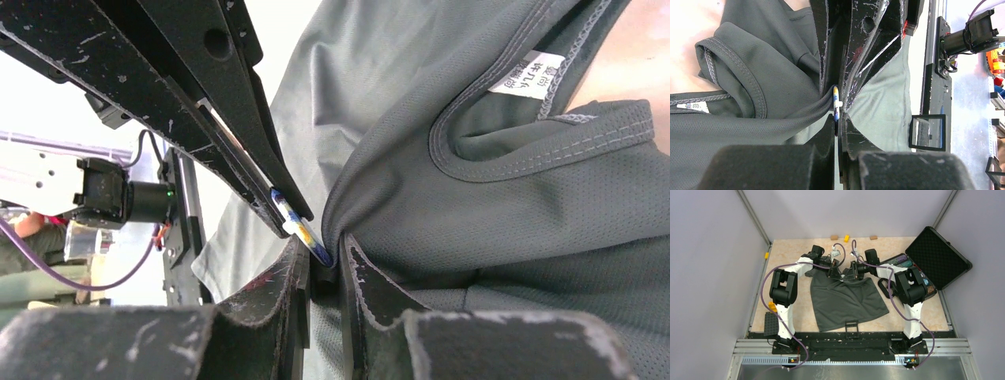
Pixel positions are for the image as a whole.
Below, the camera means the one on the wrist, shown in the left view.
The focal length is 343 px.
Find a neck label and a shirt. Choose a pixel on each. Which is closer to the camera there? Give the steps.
Neck label: pixel (531, 73), depth ≈ 16.0 cm
Shirt: pixel (474, 221), depth ≈ 13.6 cm
Compare the depths: 13.6 < 16.0
Closer: shirt
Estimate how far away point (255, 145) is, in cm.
12.3
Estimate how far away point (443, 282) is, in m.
0.141
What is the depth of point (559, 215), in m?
0.116
